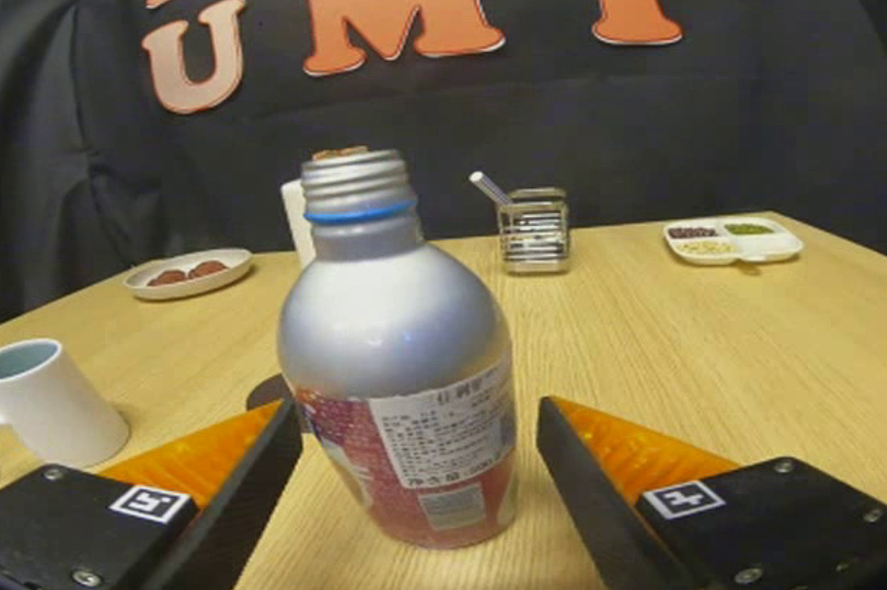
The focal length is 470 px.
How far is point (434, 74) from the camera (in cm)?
78.7
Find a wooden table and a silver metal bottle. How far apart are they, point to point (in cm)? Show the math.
Wooden table: at (768, 371), depth ≈ 23.1 cm
Silver metal bottle: at (401, 359), depth ≈ 11.6 cm
Gap in the image plane ≈ 24.4 cm
Depth gap = 23.1 - 11.6 = 11.5 cm
Straight-line distance = sqrt(gap in the image plane^2 + depth gap^2) = sqrt(24.4^2 + 11.5^2) = 27.0 cm
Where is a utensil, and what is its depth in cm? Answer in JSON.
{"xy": [534, 229], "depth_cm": 51.8}
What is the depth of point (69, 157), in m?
0.898
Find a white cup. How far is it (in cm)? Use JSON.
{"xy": [42, 405], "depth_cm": 20.2}
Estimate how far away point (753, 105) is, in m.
0.658
